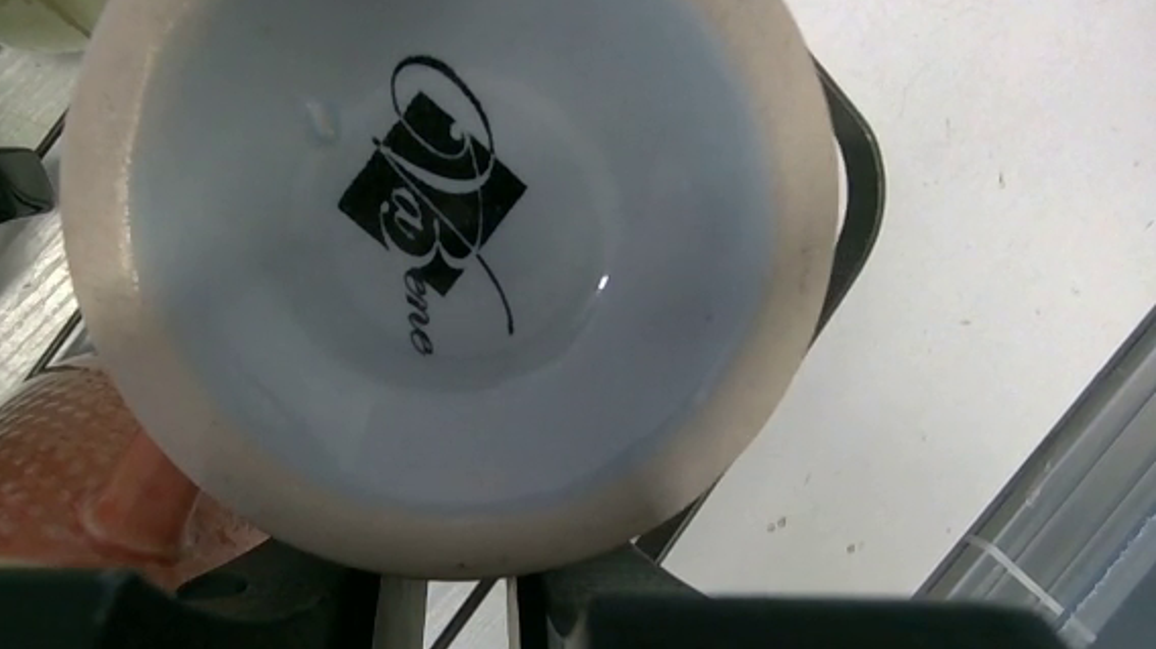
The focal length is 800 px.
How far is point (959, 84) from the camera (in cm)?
30.2
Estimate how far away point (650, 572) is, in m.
0.081
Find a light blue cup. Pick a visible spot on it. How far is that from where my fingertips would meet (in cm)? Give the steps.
Where the fingertips would meet: pixel (470, 439), depth ≈ 14.9 cm
Light blue cup: pixel (444, 198), depth ≈ 7.5 cm
Ahead = object depth − fingertip depth = 7.5 − 14.9 = -7.4 cm
Right of the fingertips ≈ 0.1 cm
Down from the fingertips ≈ -3.1 cm
Distance = √(ahead² + right² + down²) = √((-7.4)² + 0.1² + (-3.1)²) = 8.0 cm
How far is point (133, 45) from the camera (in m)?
0.063
